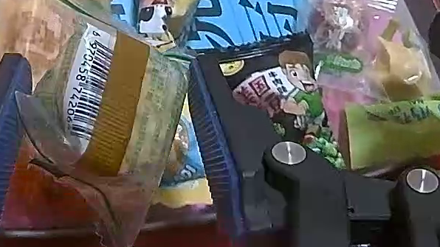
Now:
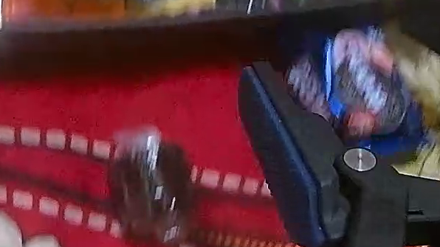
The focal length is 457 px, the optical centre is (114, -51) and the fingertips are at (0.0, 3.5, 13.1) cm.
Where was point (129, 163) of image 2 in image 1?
out of view
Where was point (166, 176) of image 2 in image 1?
out of view
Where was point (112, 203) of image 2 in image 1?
out of view
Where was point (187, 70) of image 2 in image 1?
out of view
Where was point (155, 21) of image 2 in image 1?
[151, 213]
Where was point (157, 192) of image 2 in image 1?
out of view
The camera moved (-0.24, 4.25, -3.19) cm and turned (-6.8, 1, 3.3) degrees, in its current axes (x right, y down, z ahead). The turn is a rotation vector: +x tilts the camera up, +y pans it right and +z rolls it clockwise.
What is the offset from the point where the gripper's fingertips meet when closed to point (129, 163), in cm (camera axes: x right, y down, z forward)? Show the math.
In image 1: out of view, so can't triangulate
Estimated depth ≈ 14.6 cm
Right of the camera ≈ 0.5 cm
Down from the camera ≈ 7.4 cm
Offset = (right, down, depth) − fingertips = (0.5, 7.4, 14.6) − (0.0, 3.5, 13.1) = (0.5, 3.9, 1.5) cm
Between the fingers? no
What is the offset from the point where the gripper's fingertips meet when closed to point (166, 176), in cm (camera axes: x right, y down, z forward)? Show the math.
In image 1: out of view, so can't triangulate
Estimated depth ≈ 14.1 cm
Right of the camera ≈ 1.8 cm
Down from the camera ≈ 7.7 cm
Offset = (right, down, depth) − fingertips = (1.8, 7.7, 14.1) − (0.0, 3.5, 13.1) = (1.8, 4.2, 1.0) cm
Between the fingers? no
